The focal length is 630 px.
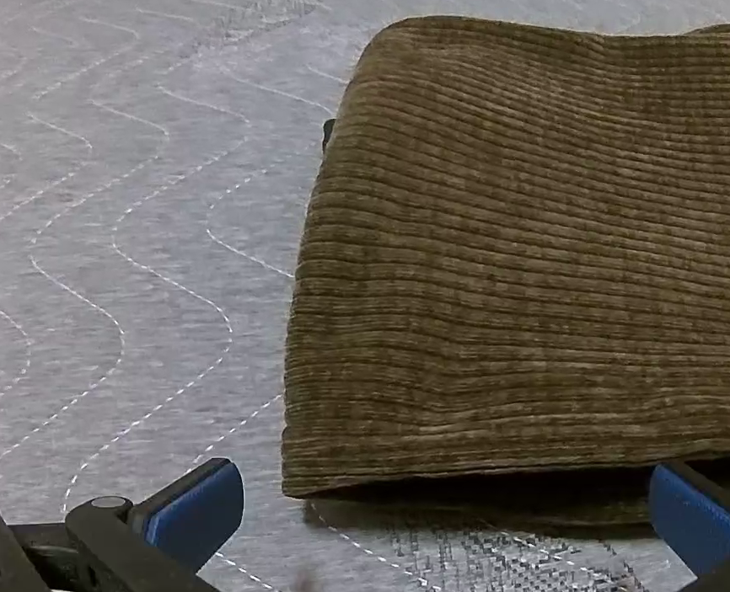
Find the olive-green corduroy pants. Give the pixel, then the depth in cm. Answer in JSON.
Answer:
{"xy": [593, 265], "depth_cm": 19.3}

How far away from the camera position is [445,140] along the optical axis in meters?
0.213

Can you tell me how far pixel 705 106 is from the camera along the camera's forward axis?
0.243 m

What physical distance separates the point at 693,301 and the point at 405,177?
0.105 metres

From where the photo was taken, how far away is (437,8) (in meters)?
0.453

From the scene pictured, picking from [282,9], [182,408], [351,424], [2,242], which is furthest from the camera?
[282,9]

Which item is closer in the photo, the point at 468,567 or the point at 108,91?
the point at 468,567

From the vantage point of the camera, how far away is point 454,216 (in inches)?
7.74

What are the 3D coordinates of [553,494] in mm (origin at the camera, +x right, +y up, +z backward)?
(59, -64, -186)

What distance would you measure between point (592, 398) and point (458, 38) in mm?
171

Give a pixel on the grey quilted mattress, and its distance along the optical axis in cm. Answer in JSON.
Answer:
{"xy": [47, 189], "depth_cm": 32.5}

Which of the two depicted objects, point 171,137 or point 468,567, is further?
point 171,137

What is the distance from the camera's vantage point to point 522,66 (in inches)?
9.90

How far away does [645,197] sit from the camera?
0.707 feet

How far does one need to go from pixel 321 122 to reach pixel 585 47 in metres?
0.158

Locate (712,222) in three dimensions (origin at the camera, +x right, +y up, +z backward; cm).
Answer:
(13.2, 2.9, -21.0)

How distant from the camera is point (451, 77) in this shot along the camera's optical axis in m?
0.234

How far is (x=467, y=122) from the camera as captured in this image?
0.221m

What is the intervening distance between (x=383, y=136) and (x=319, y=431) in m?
0.102
